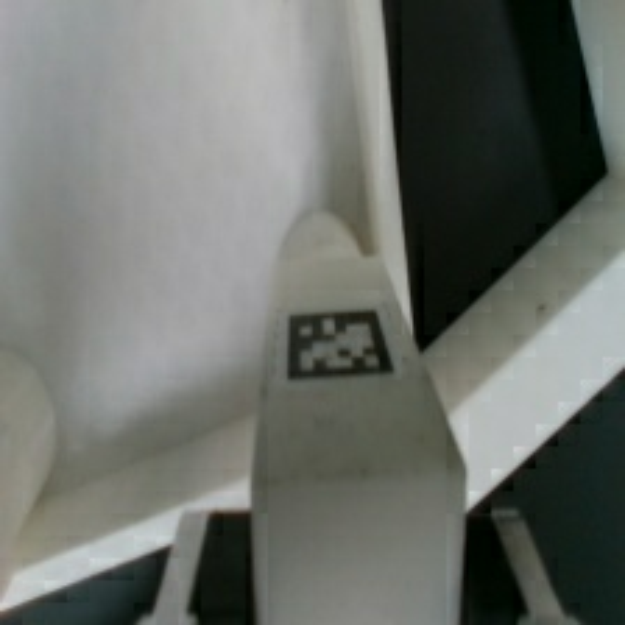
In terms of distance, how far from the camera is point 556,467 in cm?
17.4

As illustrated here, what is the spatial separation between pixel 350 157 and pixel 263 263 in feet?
0.116

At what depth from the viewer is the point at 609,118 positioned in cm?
14.2

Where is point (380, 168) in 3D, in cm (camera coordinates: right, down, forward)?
(1.8, -2.1, 12.1)

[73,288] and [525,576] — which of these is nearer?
[525,576]

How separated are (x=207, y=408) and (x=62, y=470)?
0.175ft

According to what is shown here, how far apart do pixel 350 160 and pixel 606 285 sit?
0.079 meters

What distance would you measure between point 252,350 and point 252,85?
5.0 cm

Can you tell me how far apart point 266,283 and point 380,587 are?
0.096m

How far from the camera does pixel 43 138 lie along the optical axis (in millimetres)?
139

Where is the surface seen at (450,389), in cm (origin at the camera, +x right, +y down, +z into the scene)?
(4.2, 1.5, 14.0)

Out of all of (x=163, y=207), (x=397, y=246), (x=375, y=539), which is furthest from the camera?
(x=163, y=207)

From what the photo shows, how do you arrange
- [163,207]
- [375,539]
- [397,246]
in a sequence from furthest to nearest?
[163,207] → [397,246] → [375,539]

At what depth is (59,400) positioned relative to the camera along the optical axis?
0.504 feet

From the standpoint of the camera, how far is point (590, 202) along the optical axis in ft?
0.495

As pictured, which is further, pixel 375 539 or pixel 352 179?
pixel 352 179

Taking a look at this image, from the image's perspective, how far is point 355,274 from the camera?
97 millimetres

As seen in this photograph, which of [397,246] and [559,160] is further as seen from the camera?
[559,160]

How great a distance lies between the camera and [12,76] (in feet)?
0.446

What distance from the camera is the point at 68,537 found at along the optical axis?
146 millimetres

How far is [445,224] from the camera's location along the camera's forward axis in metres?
0.154

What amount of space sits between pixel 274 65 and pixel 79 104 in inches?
2.42

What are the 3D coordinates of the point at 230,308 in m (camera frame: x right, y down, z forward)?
(-0.030, 0.000, 0.152)
